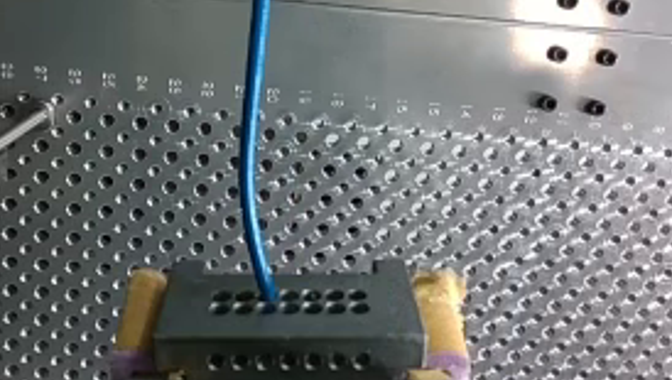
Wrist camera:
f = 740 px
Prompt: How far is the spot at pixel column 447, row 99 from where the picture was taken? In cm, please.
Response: Close to 45.8 cm.

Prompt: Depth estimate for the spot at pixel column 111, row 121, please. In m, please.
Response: It's roughly 0.449 m from the lens.

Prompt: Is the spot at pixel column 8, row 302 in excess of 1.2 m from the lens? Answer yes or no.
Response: No.

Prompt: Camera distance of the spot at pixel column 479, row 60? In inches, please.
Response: 17.8 in.

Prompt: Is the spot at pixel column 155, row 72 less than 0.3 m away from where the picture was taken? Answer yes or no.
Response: No.

